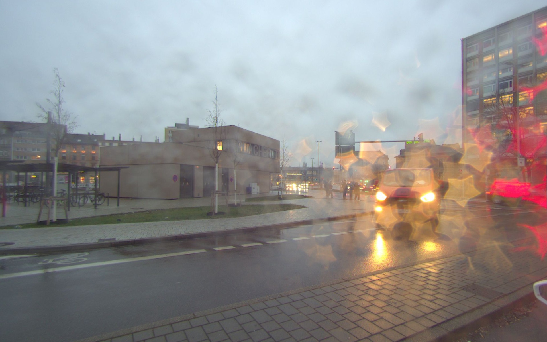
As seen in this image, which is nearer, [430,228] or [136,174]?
[430,228]

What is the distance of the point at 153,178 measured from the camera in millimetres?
23595

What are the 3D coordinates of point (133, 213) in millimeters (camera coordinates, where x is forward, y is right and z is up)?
(14900, -7541, -2074)

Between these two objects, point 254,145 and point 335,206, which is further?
point 254,145

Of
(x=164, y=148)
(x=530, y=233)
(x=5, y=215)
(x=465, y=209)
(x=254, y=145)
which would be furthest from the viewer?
(x=254, y=145)

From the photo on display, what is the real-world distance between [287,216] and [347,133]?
57.1ft

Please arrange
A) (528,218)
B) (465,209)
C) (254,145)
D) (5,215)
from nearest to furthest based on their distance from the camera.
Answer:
1. (465,209)
2. (528,218)
3. (5,215)
4. (254,145)

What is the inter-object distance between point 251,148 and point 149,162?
1389 cm

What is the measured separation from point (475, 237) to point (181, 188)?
21.8 meters

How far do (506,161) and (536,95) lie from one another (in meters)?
19.8

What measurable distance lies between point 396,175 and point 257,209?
8.00 metres

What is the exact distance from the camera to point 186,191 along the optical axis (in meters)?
25.0

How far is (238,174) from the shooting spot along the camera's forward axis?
32.5 metres

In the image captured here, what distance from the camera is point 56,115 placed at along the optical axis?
36.6 feet

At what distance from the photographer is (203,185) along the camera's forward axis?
90.0ft

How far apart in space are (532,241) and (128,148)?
2677 centimetres

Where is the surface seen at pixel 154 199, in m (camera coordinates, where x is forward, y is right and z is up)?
(22.82, -9.81, -2.02)

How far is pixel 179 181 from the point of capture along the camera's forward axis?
2447 cm

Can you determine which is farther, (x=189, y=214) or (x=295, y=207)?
(x=295, y=207)

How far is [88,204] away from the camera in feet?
57.7

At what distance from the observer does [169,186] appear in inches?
901

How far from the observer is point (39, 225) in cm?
991

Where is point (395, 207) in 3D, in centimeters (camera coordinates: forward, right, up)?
(943, 404, -110)
